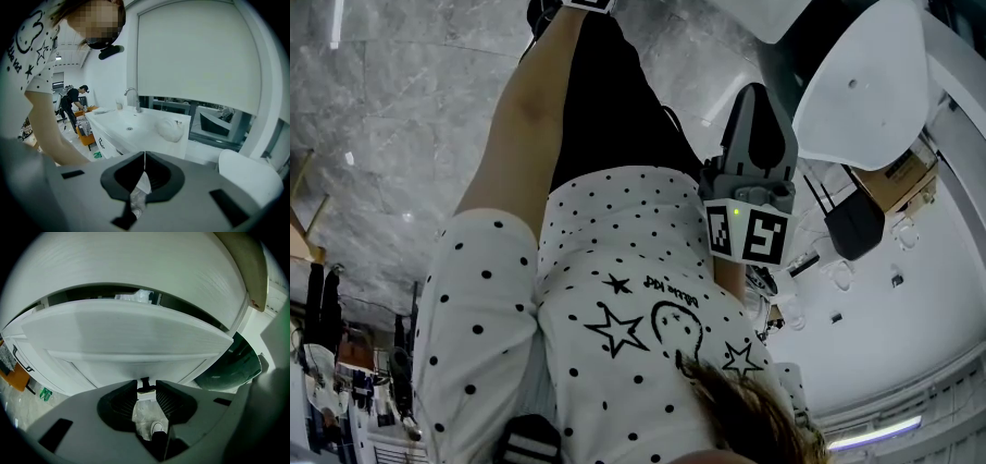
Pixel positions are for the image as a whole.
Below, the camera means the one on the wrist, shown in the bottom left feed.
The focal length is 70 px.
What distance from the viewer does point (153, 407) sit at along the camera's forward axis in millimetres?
446
